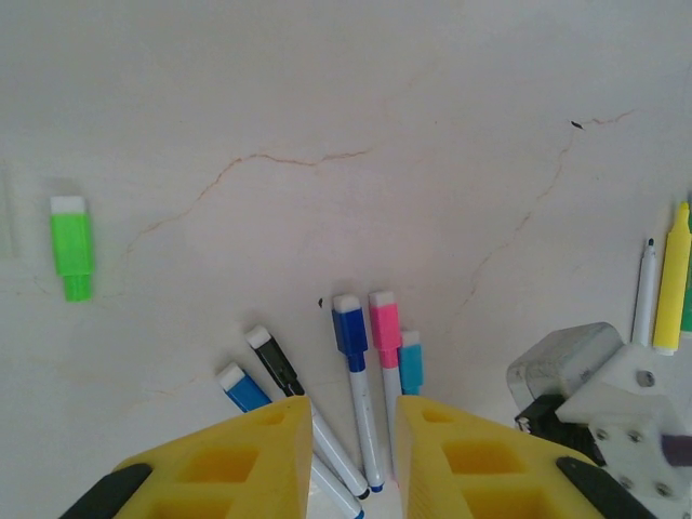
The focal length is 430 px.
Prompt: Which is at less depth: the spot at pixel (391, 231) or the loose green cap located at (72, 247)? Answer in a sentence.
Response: Between the loose green cap located at (72, 247) and the spot at pixel (391, 231), the nearer to the camera turns out to be the loose green cap located at (72, 247).

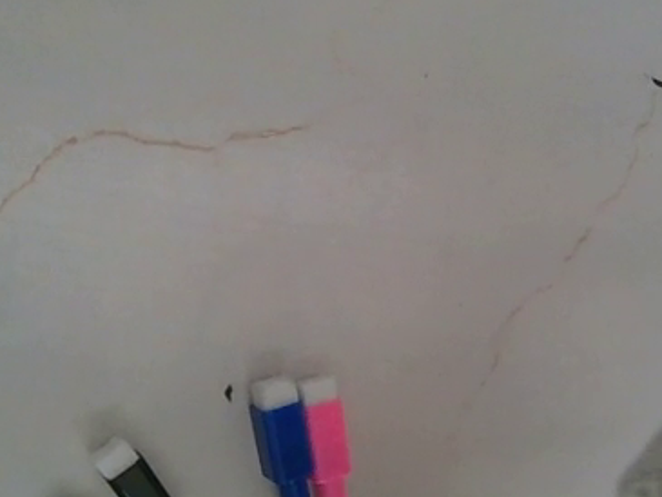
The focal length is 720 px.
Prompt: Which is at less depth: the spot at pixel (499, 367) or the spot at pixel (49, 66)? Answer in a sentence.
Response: Between the spot at pixel (49, 66) and the spot at pixel (499, 367), the nearer to the camera turns out to be the spot at pixel (49, 66).

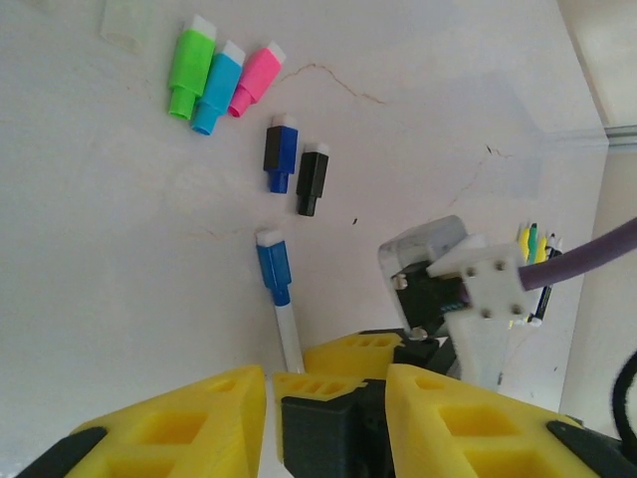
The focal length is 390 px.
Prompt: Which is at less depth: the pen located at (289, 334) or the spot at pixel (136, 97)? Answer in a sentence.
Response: Between the spot at pixel (136, 97) and the pen located at (289, 334), the nearer to the camera turns out to be the spot at pixel (136, 97).

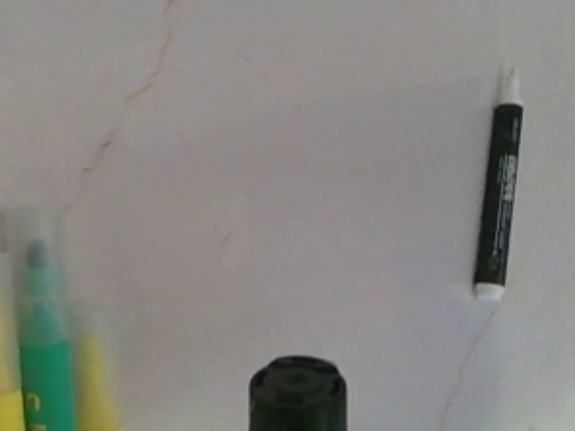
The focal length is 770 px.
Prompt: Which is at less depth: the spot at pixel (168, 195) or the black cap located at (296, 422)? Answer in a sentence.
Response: Between the black cap located at (296, 422) and the spot at pixel (168, 195), the nearer to the camera turns out to be the black cap located at (296, 422).

